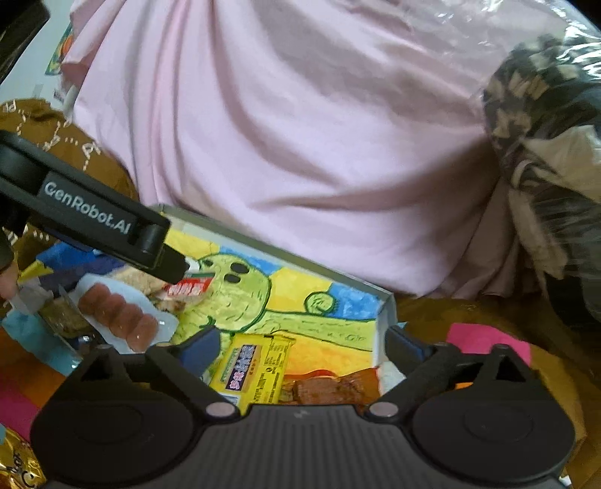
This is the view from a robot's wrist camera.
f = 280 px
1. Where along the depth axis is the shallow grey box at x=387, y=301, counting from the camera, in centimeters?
33.1 centimeters
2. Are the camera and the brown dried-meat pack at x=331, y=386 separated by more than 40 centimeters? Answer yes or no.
no
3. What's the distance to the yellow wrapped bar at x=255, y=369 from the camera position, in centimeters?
19.2 centimeters
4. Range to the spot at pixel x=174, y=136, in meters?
0.351 meters
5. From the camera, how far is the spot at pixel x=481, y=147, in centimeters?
33.9 centimeters
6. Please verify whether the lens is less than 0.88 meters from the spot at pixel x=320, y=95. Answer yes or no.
yes
